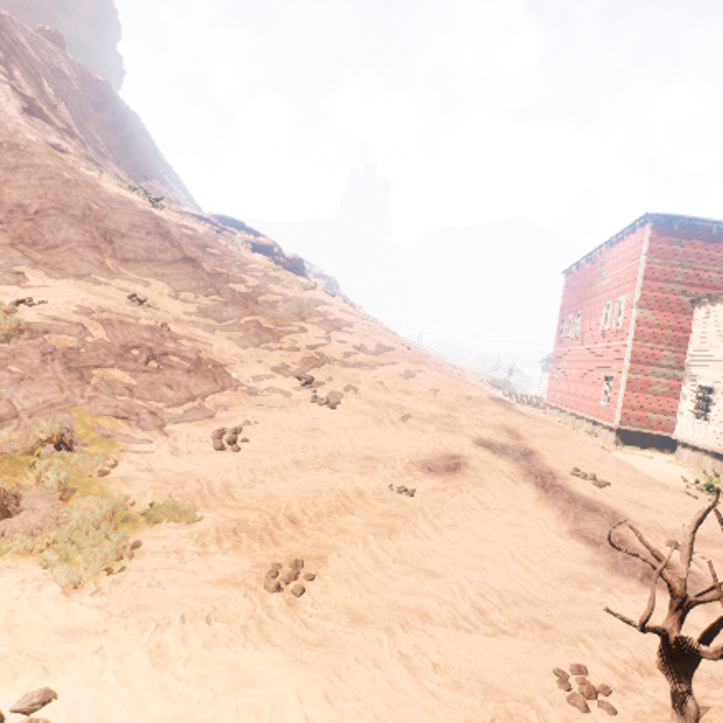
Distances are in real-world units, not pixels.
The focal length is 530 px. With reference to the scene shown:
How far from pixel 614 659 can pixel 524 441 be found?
7.36 meters

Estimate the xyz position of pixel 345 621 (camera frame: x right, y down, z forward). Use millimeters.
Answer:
(-131, 2460, 4989)

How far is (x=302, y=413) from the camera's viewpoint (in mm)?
11139

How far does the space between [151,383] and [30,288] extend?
4.17 meters

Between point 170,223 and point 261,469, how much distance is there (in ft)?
41.2

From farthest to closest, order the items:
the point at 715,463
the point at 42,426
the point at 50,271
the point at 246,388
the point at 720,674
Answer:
the point at 715,463 > the point at 50,271 > the point at 246,388 > the point at 42,426 > the point at 720,674

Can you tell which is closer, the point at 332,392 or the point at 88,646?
the point at 88,646

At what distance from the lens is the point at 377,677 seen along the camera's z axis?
417 centimetres

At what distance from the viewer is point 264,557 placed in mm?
6155

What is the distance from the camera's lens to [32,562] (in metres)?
5.42

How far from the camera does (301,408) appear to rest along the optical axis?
11.3 m

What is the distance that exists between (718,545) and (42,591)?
9.53 m

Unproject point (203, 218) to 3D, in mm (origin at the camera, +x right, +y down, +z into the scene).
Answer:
(-8377, -7672, 29326)

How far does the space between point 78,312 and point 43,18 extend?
3193 inches

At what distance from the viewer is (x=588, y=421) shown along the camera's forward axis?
2900cm

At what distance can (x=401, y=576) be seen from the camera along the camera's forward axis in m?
6.00

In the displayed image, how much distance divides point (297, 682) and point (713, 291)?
87.8ft

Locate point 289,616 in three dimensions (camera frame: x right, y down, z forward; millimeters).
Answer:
(-650, 2379, 4960)

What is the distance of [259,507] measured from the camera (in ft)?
24.6

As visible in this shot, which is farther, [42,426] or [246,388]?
[246,388]

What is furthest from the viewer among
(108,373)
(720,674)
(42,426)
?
(108,373)

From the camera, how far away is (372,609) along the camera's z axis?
5.23 m

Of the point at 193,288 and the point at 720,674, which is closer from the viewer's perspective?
the point at 720,674
